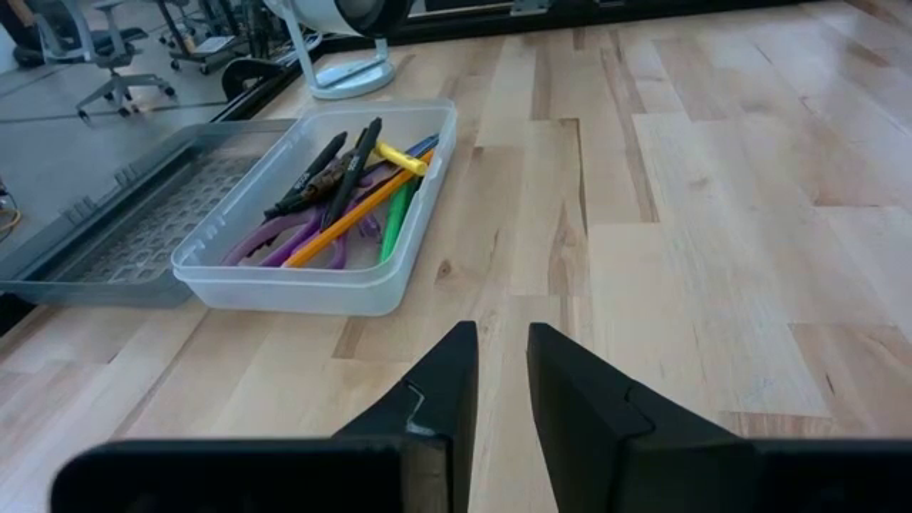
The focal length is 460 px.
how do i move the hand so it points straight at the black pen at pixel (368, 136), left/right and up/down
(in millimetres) The end effector points straight at the black pen at pixel (368, 136) after shifting 80 mm to the left and 25 mm up.
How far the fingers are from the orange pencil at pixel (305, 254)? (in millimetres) The gap between the jaw tips and the orange pencil at pixel (305, 254) is about 201 mm.
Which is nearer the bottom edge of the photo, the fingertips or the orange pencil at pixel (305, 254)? The fingertips are closer to the bottom edge than the orange pencil at pixel (305, 254).
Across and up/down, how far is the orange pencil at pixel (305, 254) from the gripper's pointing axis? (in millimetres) The alignment correction needed for the orange pencil at pixel (305, 254) in gripper coordinates is 104 mm to the left and 37 mm down.
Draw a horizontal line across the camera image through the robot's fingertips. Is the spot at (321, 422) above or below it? The spot at (321, 422) appears below the robot's fingertips in the camera image.
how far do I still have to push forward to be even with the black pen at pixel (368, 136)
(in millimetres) Along the tool axis, the black pen at pixel (368, 136) sits beyond the tool tip by 263 mm.
